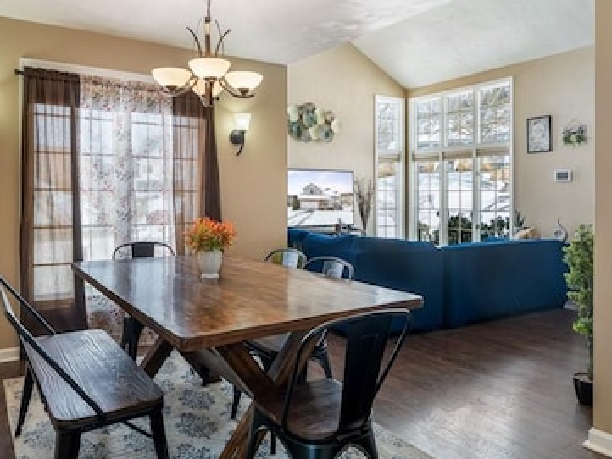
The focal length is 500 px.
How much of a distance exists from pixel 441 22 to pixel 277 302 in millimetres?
5809

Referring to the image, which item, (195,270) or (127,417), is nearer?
(127,417)

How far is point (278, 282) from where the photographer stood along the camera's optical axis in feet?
8.35

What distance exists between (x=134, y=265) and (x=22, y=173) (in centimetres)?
134

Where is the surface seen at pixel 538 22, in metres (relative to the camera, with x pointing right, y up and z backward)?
(2.75, 2.49, -6.08)

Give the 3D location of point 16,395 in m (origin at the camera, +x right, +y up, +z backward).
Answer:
(-1.80, -1.03, -3.04)

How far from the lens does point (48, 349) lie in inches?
92.7

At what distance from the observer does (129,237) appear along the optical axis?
161 inches

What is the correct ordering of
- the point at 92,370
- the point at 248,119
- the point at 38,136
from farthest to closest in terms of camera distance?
the point at 248,119
the point at 38,136
the point at 92,370

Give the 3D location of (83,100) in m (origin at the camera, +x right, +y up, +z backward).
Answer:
(-1.77, 1.02, -3.80)

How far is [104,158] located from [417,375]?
2.88 m

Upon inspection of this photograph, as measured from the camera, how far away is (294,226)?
737cm

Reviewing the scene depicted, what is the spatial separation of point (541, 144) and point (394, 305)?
18.1 ft

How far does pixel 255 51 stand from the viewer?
4.54 m

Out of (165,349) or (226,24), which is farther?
(226,24)

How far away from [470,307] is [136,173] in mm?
3248

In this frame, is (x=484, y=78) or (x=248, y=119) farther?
(x=484, y=78)

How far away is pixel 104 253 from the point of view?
13.1 ft

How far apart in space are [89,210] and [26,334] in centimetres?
231

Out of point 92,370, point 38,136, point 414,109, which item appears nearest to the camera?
point 92,370

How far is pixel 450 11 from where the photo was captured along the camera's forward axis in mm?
6334

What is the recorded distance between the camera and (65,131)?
371 centimetres

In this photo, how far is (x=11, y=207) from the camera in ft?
11.8
